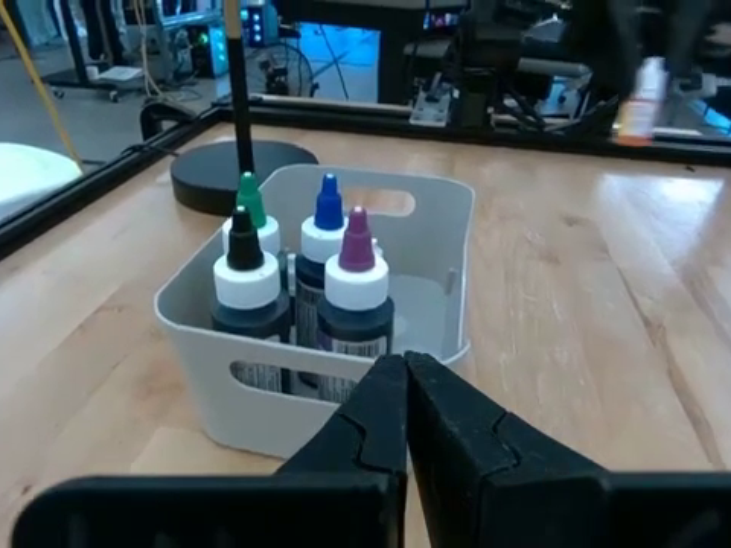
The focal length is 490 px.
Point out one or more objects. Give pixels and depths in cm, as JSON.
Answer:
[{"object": "tray", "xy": [335, 387], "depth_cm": 20.7}]

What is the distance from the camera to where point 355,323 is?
0.20m

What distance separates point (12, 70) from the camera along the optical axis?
454.3cm

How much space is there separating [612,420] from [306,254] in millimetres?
192

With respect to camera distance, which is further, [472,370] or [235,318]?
[472,370]

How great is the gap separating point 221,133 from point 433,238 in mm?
432

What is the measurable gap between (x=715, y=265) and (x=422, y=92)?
50.4 cm

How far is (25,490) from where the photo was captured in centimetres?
22.2

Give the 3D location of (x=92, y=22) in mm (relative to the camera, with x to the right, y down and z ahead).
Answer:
(-2259, -2082, 4004)

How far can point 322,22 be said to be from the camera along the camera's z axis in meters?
1.13

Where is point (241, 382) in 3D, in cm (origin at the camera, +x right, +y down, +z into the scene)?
(-5.5, 4.8, 21.5)

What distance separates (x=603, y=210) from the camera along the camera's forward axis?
0.51m

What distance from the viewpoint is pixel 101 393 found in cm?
27.4

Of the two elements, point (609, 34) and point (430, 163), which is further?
point (430, 163)

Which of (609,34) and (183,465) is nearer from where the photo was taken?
(183,465)

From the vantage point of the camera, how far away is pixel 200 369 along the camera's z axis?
0.685ft

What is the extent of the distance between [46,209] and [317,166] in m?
0.26

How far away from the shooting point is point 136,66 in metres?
4.21
